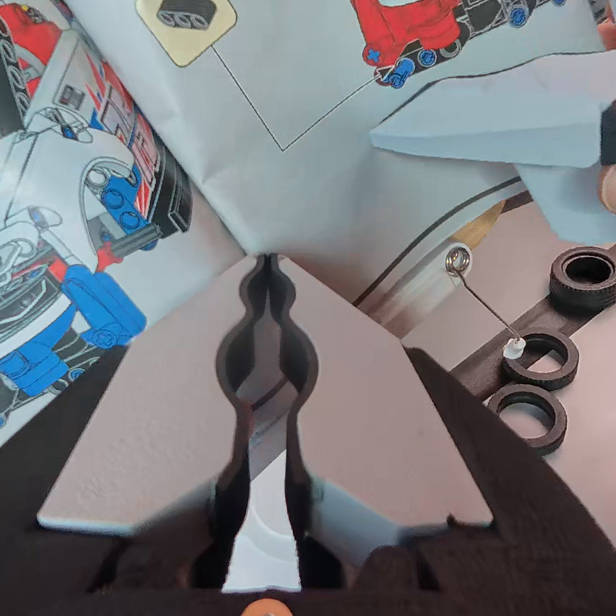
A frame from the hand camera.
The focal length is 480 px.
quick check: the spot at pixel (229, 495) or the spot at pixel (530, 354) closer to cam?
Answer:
the spot at pixel (229, 495)
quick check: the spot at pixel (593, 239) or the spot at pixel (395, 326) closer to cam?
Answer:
the spot at pixel (593, 239)
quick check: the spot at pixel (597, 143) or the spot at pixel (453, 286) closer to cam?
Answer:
the spot at pixel (597, 143)
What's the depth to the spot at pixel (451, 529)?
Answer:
about 2.6 in
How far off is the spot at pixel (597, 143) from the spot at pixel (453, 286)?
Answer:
about 3.1 in
